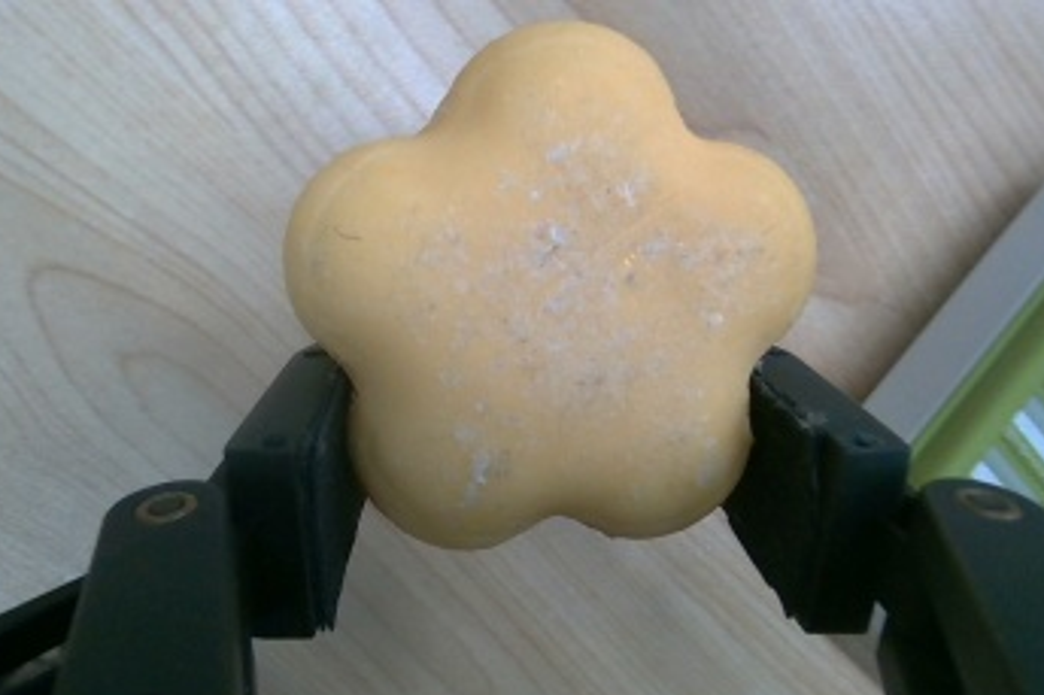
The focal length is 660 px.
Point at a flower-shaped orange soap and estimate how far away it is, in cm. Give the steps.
Pixel: (547, 289)
Edges: (425, 130), (710, 511)
Apparent size = √((710 − 425)² + (511 − 130)²) = 476 px
Real size ≈ 5.6 cm
Distance = focal length × real size ÷ apparent size = 660 × 5.6 ÷ 476 = 7.8 cm
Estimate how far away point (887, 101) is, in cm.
15.5
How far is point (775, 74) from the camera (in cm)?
14.8
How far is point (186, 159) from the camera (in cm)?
12.3
